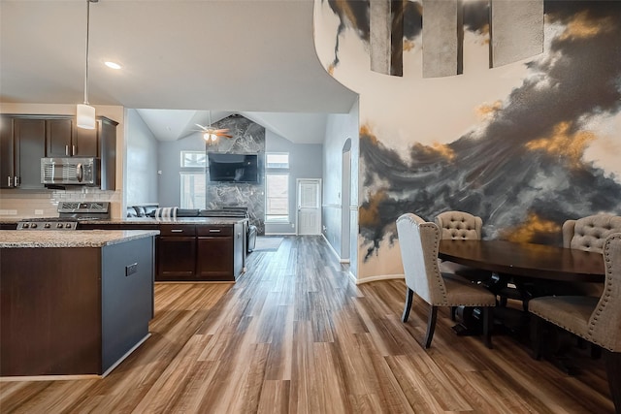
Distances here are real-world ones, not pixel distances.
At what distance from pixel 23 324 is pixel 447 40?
5.74m

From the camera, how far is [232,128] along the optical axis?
977 centimetres

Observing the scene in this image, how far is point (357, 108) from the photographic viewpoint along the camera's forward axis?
4.06m

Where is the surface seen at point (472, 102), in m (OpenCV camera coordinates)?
(2.49, -1.61, 4.09)

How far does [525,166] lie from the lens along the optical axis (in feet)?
12.8

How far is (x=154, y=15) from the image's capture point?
237 centimetres

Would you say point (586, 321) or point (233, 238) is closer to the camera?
point (586, 321)

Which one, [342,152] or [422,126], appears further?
[342,152]

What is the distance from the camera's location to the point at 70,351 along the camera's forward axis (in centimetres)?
171

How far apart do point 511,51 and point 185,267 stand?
573 cm

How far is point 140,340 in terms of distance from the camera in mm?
2162

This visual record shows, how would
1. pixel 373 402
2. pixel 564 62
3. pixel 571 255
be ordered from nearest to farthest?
pixel 373 402 → pixel 571 255 → pixel 564 62

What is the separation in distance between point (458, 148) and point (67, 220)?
5.91 metres

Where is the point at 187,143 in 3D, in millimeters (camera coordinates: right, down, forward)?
(-4480, -2302, 9695)

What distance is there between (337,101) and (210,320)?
11.5 ft

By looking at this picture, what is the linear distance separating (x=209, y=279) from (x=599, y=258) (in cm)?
421

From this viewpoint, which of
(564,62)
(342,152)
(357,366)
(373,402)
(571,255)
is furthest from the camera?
(342,152)

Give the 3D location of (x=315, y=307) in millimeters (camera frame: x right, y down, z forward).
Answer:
(60, 1125, 2963)

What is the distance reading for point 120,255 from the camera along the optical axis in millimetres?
1874

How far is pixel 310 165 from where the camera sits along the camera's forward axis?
9758 mm

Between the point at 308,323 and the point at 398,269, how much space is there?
217 cm

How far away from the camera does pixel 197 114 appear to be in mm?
8648

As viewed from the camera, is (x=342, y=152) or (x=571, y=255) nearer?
(x=571, y=255)
